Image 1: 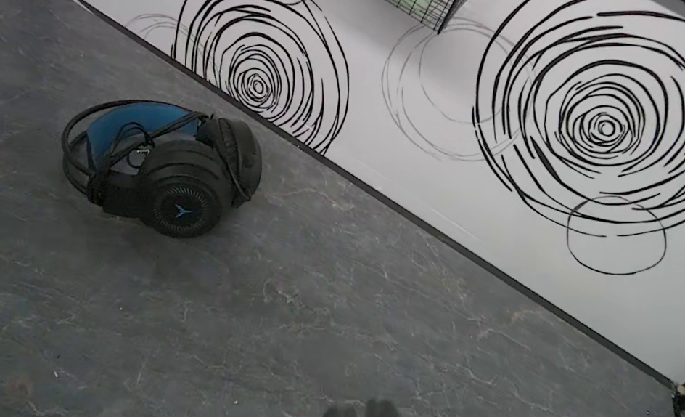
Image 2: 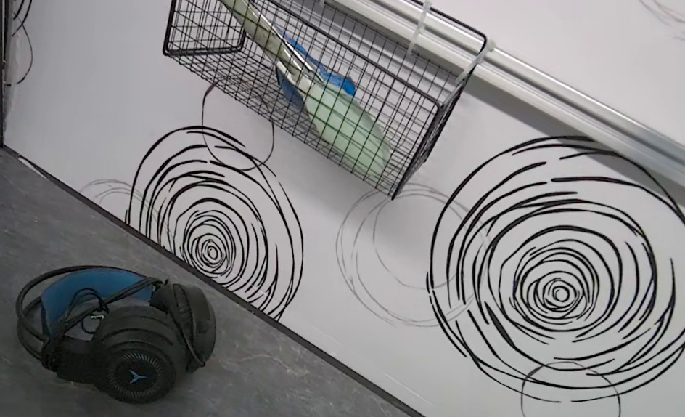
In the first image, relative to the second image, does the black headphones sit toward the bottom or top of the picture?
Top.

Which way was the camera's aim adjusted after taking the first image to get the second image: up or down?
Up.

